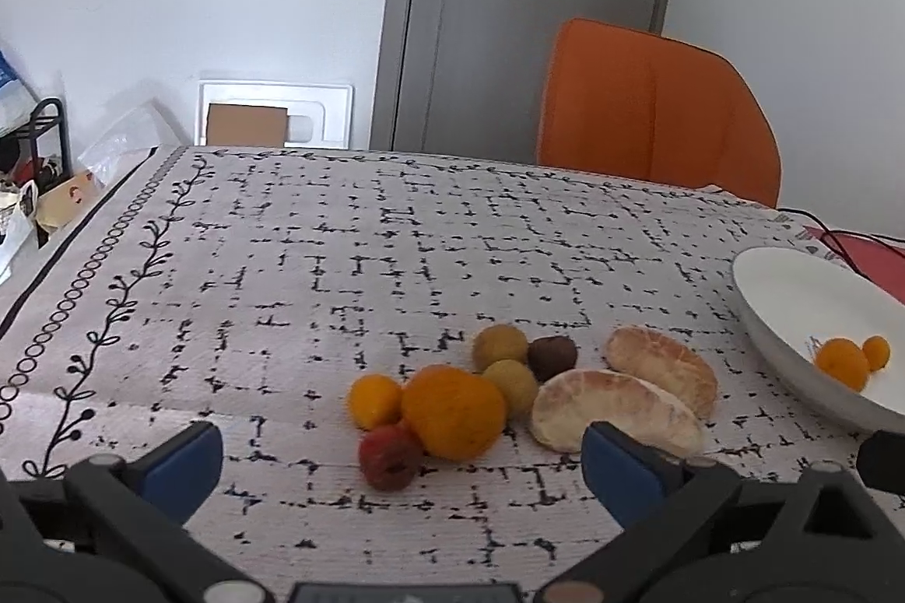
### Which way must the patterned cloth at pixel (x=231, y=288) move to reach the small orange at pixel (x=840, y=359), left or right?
right

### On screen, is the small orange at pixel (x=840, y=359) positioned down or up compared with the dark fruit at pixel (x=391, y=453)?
up

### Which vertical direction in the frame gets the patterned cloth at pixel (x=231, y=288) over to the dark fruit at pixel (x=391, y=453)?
down

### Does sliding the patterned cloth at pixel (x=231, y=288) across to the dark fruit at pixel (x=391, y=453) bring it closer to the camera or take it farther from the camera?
closer

